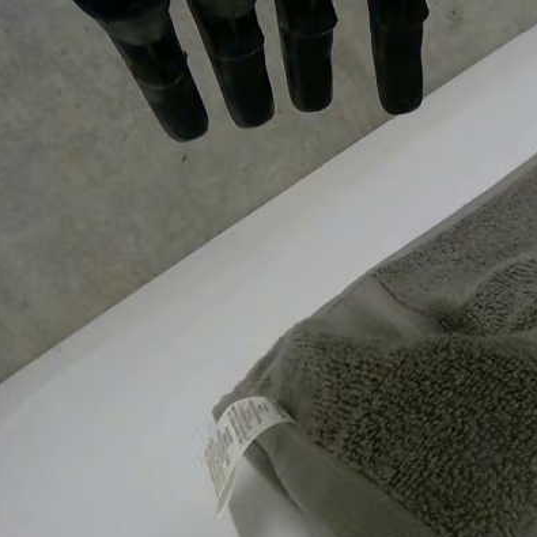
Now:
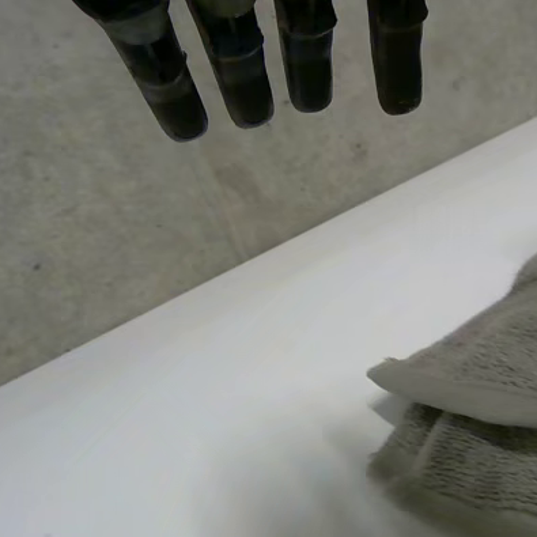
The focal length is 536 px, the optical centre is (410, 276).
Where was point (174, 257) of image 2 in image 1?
[297, 140]
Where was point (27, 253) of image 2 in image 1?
[174, 145]
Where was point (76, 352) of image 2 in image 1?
[228, 233]
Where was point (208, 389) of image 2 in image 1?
[373, 234]
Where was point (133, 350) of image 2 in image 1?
[282, 221]
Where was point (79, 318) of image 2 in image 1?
[224, 203]
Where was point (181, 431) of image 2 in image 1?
[362, 265]
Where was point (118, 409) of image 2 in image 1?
[292, 263]
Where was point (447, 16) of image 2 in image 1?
out of view
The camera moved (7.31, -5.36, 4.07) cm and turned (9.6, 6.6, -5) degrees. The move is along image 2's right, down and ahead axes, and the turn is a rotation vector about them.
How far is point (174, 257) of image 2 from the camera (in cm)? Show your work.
Match in image 1: (297, 140)
Lens distortion: small
Without the rotation = (297, 140) rotated by (-9.6, -6.6, 5) degrees = (244, 218)
Disparity in x = 244 - 174 = 70 px
Pixels from centre = 244 - 410 = -166 px
Depth = (focal length * move right - pixels from centre * move ahead) / disparity = (536 * 7.31 - (-166) * 4.07) / 70 = (3918.16 - (-675.62)) / 70 = 4593.78 / 70 = 65.6 cm
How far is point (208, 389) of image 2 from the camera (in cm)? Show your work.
Match in image 1: (373, 234)
Lens distortion: small
Without the rotation = (373, 234) rotated by (-9.6, -6.6, 5) degrees = (310, 318)
Disparity in x = 310 - 208 = 102 px
Pixels from centre = 310 - 410 = -100 px
Depth = (focal length * move right - pixels from centre * move ahead) / disparity = (536 * 7.31 - (-100) * 4.07) / 102 = (3918.16 - (-407)) / 102 = 4325.16 / 102 = 42.4 cm
